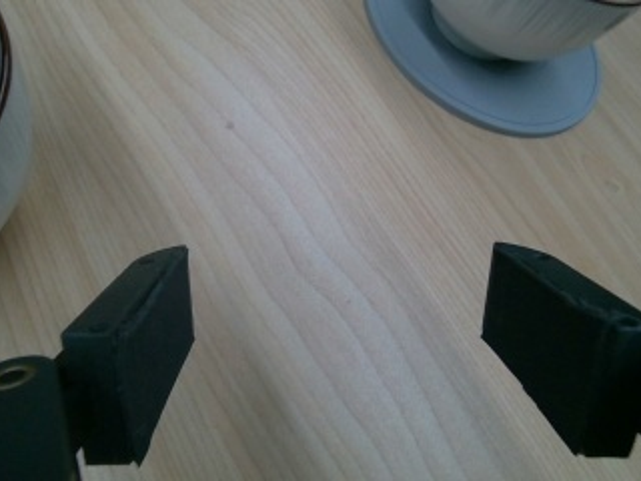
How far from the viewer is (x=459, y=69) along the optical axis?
241mm

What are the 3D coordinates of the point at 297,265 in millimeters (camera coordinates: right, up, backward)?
(-9, -10, -176)

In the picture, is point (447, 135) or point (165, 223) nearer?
point (165, 223)

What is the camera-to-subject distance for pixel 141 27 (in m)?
0.196

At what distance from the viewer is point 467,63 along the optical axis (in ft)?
0.802

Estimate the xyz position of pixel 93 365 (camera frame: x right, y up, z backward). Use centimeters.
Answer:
(-3.4, -1.9, -6.3)

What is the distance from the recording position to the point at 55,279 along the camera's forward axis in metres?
0.147

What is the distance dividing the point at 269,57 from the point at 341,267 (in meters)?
0.111

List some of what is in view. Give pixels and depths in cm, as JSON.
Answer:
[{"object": "grey plate", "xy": [499, 95], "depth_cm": 24.3}]

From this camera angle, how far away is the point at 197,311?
158mm

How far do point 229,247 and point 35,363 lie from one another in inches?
4.29

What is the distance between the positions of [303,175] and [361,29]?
0.102 m

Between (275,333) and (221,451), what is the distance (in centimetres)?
4.4

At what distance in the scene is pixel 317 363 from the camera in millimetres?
164

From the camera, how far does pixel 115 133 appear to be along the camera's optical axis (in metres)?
0.173

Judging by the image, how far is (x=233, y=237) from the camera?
0.172 meters

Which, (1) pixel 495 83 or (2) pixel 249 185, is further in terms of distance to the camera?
(1) pixel 495 83

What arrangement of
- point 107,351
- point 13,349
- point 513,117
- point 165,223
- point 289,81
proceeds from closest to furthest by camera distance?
point 107,351
point 13,349
point 165,223
point 289,81
point 513,117
